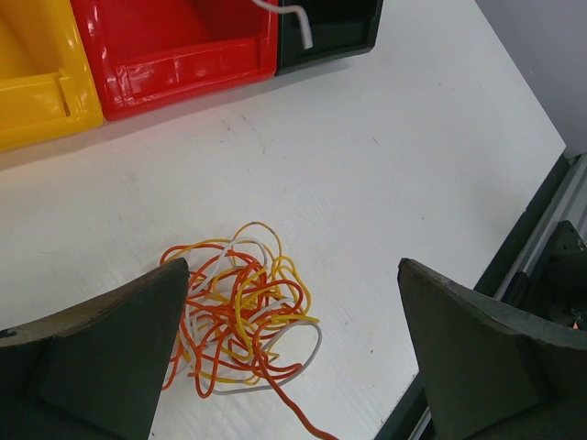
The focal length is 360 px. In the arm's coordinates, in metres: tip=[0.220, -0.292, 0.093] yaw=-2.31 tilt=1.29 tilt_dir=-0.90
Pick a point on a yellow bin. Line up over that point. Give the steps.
Yellow bin: at (49, 101)
Spot straight below the gripper: (237, 291)
Offset right in the picture ≈ -0.104 m
Offset up in the picture ≈ 0.076 m
Picture right, in the arm's axes = (cos(yaw), sin(yaw)) = (cos(-2.31), sin(-2.31)) = (-0.674, -0.739)
Picture up, in the arm's axes = (-sin(yaw), cos(yaw)) = (0.739, -0.674)
Move = offset right × picture right + offset up × picture up = -0.104 × (-0.674, -0.739) + 0.076 × (0.739, -0.674) = (0.126, 0.026) m
Goal = tip + move = (0.220, -0.292) + (0.126, 0.026) = (0.346, -0.266) m
Distance to move = √(0.126² + 0.026²) = 0.129 m
Lined up before moving (within 0.02 m)? 0.129 ≥ 0.02, so no
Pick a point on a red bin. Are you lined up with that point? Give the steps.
Red bin: at (158, 54)
Spot straight below the gripper: (237, 291)
Offset right in the picture ≈ -0.063 m
Offset up in the picture ≈ 0.118 m
Picture right, in the arm's axes = (cos(yaw), sin(yaw)) = (cos(-2.31), sin(-2.31)) = (-0.674, -0.739)
Picture up, in the arm's axes = (-sin(yaw), cos(yaw)) = (0.739, -0.674)
Move = offset right × picture right + offset up × picture up = -0.063 × (-0.674, -0.739) + 0.118 × (0.739, -0.674) = (0.130, -0.033) m
Goal = tip + move = (0.220, -0.292) + (0.130, -0.033) = (0.350, -0.325) m
Distance to move = √(0.130² + (-0.033)²) = 0.134 m
Lined up (within 0.02 m)? 0.134 ≥ 0.02, so no
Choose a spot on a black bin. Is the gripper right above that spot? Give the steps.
Black bin: at (345, 25)
Spot straight below the gripper: (237, 291)
Offset right in the picture ≈ 0.067 m
Offset up in the picture ≈ 0.215 m
Picture right, in the arm's axes = (cos(yaw), sin(yaw)) = (cos(-2.31), sin(-2.31)) = (-0.674, -0.739)
Picture up, in the arm's axes = (-sin(yaw), cos(yaw)) = (0.739, -0.674)
Move = offset right × picture right + offset up × picture up = 0.067 × (-0.674, -0.739) + 0.215 × (0.739, -0.674) = (0.114, -0.194) m
Goal = tip + move = (0.220, -0.292) + (0.114, -0.194) = (0.334, -0.486) m
Distance to move = √(0.114² + (-0.194)²) = 0.225 m
Lined up (within 0.02 m)? 0.225 ≥ 0.02, so no
